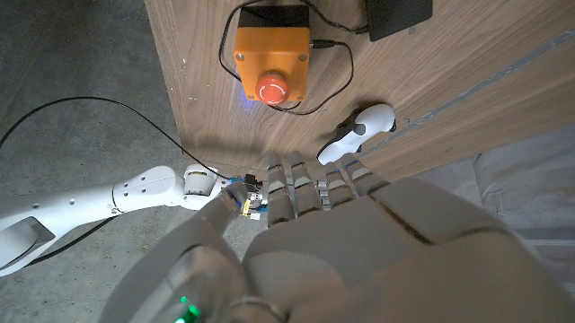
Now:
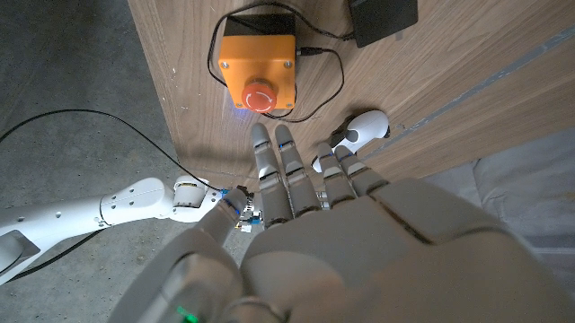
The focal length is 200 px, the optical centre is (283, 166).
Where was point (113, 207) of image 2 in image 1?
[125, 195]
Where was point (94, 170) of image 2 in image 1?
[97, 160]
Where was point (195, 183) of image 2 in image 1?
[204, 172]
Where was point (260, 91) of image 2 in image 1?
[274, 83]
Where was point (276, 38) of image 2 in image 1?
[291, 30]
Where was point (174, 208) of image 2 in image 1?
[185, 196]
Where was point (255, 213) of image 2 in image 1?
[263, 201]
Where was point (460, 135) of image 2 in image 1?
[464, 130]
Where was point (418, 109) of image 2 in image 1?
[424, 104]
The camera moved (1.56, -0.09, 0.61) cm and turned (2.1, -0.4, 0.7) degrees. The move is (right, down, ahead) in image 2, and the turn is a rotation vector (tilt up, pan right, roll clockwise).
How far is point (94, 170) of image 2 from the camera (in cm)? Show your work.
Match in image 1: (97, 160)
Lens distortion: small
Without the rotation = (97, 160) rotated by (-2.1, 0.4, -0.7) degrees = (100, 170)
Disparity in x = 100 - 94 = 6 px, too small to triangulate
Depth ≈ 76.7 cm
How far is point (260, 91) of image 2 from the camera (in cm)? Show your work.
Match in image 1: (274, 83)
Lens distortion: small, but non-square pixels can throw off triangulation
Depth ≈ 21.2 cm
